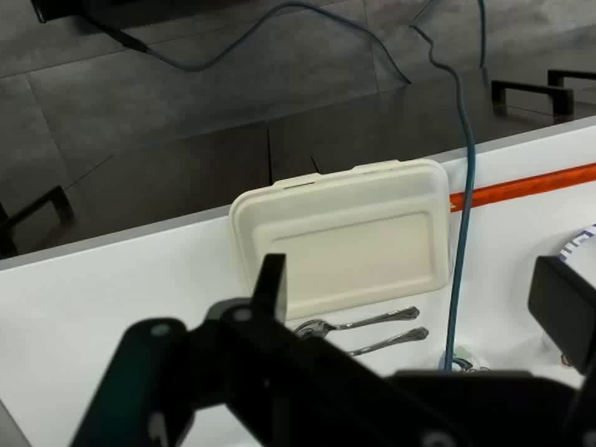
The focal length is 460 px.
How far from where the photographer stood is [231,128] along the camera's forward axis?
133.1 centimetres

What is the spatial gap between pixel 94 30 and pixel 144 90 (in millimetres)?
188

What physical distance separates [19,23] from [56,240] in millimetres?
946

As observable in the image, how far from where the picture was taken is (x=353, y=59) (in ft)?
4.243

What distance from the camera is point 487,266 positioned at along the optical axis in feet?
1.842

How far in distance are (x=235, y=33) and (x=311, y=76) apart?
235 millimetres

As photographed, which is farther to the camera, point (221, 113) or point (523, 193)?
point (221, 113)

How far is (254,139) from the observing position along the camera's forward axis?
1.022 meters

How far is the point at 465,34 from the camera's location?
4.225 ft

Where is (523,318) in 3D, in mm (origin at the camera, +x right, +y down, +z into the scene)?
(303, 128, 597)

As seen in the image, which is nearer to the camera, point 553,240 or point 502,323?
point 553,240

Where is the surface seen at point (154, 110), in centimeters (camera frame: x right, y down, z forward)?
(-40.2, -32.0, 131.1)

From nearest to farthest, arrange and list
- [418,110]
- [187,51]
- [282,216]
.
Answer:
[282,216], [418,110], [187,51]

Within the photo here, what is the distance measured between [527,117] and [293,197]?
0.369 metres

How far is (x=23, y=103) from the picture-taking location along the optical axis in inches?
50.84

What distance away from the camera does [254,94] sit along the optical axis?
1.310 metres

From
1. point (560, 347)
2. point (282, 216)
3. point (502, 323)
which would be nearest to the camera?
point (560, 347)

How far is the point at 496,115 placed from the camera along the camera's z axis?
2.177 ft

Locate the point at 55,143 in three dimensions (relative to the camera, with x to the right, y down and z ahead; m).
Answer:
(-0.684, -0.228, 1.330)

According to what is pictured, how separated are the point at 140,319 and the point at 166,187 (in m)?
0.258

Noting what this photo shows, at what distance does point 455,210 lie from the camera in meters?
0.521

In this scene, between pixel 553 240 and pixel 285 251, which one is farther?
pixel 553 240

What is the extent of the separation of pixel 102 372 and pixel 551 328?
1.833 feet
